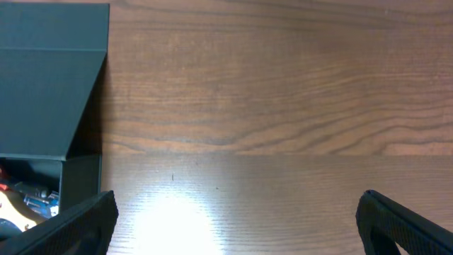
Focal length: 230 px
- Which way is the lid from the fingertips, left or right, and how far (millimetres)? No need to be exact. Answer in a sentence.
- The lateral move that lines the hand up with the lid is 284 millimetres left.
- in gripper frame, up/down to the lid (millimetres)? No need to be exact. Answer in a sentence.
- Looking through the wrist camera, the vertical separation between the gripper's forward line and the lid is 54 millimetres up.
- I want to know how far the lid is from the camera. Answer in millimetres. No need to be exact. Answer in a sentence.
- From where the picture was taken, the lid is about 376 millimetres away.
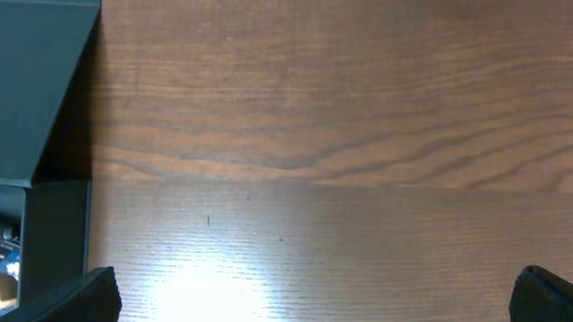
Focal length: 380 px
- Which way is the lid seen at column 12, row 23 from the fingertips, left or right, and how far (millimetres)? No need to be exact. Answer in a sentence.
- The lateral move that lines the hand up with the lid seen at column 12, row 23 is 268 millimetres left.
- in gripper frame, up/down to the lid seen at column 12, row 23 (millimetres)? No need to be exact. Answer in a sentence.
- Looking through the wrist camera, the vertical separation between the gripper's forward line and the lid seen at column 12, row 23 is 45 millimetres up.
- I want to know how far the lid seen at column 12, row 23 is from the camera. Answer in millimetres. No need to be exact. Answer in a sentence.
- From where the picture was taken, the lid seen at column 12, row 23 is about 349 millimetres away.
